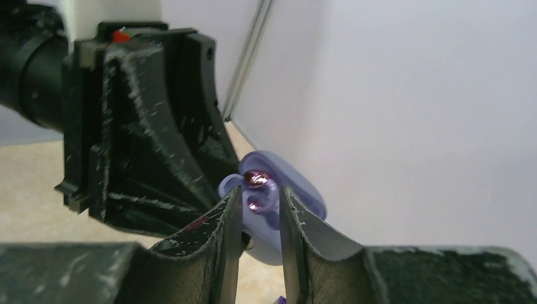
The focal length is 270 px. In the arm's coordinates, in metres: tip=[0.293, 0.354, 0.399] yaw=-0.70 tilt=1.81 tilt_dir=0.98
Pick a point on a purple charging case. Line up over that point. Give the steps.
Purple charging case: at (259, 224)
Going straight down, the gripper lands at: (252, 206)
Gap right in the picture ≈ 0.006 m
Gap up in the picture ≈ -0.008 m
Picture right, in the arm's axes = (cos(yaw), sin(yaw)) = (cos(-0.70), sin(-0.70)) = (0.765, -0.644)
Picture up, in the arm's axes = (-sin(yaw), cos(yaw)) = (0.644, 0.765)
Move = gap right × picture right + gap up × picture up = 0.006 × (0.765, -0.644) + (-0.008) × (0.644, 0.765) = (-0.001, -0.010) m
New position = tip + move = (0.293, 0.354) + (-0.001, -0.010) = (0.292, 0.344) m
Distance to move = √((-0.001)² + (-0.010)²) = 0.010 m
Lined up before the move (within 0.02 m)? 0.010 < 0.02, so yes
